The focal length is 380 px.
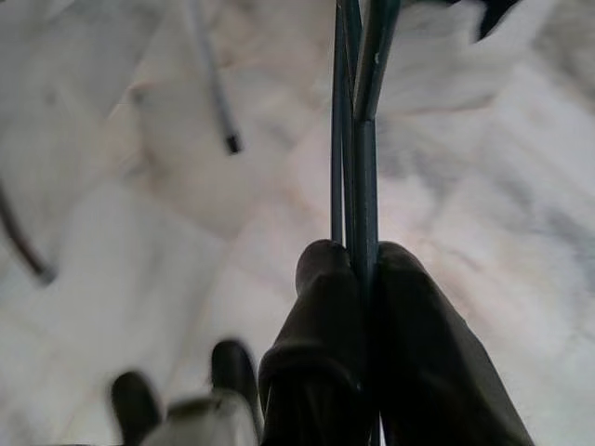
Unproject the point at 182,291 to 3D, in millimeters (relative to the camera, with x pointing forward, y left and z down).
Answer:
(626, 192, 116)

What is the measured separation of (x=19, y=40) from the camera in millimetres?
820

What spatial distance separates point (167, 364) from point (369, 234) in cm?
62.2

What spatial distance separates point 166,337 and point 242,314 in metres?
0.128

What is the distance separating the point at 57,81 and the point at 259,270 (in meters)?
0.610

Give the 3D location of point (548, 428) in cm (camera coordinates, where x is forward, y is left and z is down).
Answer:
(59.7, -39.4, 32.5)

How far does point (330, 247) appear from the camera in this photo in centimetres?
9.3

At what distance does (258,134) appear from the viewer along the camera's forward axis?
26.39 inches

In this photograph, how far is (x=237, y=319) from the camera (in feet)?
2.034

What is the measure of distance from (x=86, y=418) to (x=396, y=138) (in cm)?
69.0

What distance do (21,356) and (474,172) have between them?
0.816 m

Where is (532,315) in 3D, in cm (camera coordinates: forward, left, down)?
(61.9, -38.3, 15.4)

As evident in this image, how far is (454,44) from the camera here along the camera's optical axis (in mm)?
760

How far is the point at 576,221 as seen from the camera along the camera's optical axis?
2.115 ft

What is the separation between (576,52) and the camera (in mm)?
786

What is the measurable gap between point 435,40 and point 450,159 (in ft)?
0.896

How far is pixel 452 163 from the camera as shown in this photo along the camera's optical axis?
0.659 meters

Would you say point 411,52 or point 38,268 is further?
point 411,52

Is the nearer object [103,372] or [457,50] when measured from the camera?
[103,372]

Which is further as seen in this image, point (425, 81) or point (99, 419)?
point (425, 81)

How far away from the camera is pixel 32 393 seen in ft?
1.995
